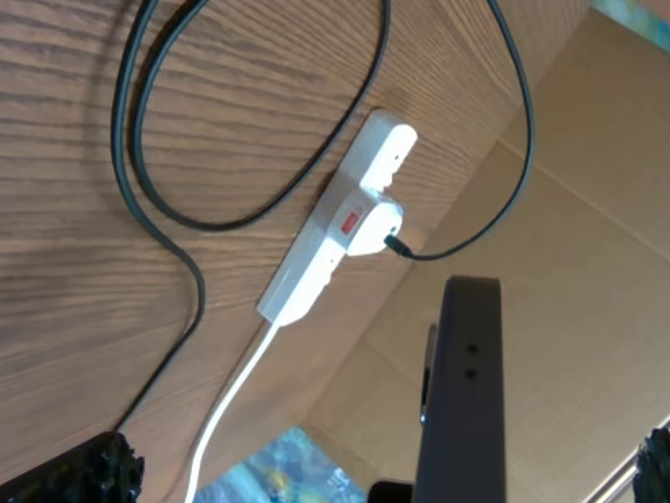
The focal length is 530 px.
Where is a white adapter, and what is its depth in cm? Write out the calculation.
Location: (356, 215)
Endpoints: (314, 209), (380, 248)
Apparent size = √((380 − 314)² + (248 − 209)²) = 77 px
Real size ≈ 6.2 cm
Distance from the camera = focal length × real size / apparent size = 530 × 6.2 / 77 = 42.7 cm
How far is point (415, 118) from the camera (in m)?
0.480
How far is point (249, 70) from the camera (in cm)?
27.2
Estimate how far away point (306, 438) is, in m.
0.932
